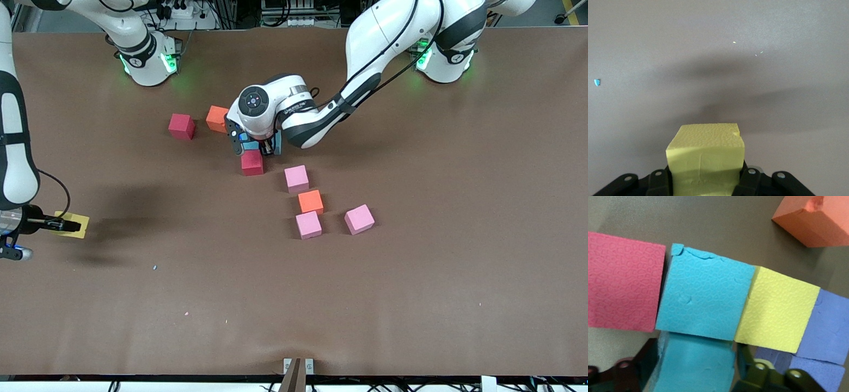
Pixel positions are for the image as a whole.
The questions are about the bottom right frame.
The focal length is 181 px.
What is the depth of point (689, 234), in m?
0.175
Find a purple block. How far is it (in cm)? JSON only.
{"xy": [832, 326], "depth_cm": 16.1}
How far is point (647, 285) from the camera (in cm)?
11.6
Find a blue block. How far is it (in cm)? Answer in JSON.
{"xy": [705, 296], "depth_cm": 12.5}
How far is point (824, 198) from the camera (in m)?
0.137
